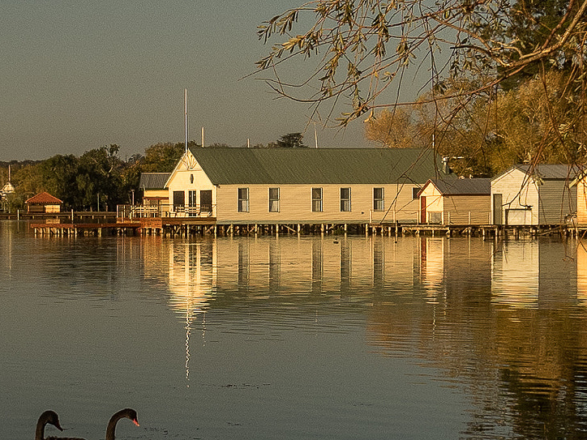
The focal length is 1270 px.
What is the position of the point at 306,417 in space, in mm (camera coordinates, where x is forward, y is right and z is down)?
(18961, 199, 2942)

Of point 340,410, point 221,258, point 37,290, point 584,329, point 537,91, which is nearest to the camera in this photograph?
point 537,91

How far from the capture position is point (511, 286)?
44.8 meters

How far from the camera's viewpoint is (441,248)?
255 ft

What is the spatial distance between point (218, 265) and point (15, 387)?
38.0 m

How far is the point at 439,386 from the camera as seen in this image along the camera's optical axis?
2165 cm

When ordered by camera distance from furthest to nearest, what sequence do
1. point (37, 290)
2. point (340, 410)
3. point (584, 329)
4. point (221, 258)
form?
point (221, 258)
point (37, 290)
point (584, 329)
point (340, 410)

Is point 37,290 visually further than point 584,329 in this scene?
Yes

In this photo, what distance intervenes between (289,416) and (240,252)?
5372cm

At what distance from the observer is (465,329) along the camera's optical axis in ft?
101

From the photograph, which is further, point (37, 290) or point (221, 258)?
point (221, 258)

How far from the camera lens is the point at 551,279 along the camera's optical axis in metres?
47.8

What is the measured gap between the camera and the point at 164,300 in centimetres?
4058

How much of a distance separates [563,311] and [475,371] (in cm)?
1231

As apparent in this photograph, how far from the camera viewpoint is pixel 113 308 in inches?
1488

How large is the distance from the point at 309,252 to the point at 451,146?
63196 millimetres

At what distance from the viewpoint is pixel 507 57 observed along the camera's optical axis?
9.37 metres

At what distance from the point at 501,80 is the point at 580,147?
1.24 meters

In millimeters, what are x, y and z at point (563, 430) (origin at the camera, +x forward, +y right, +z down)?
(17205, 3633, 2840)

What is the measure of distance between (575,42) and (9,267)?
53.5m

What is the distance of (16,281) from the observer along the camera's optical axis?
50.4 metres

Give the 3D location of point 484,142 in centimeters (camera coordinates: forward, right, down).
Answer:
(1150, 172, -70)
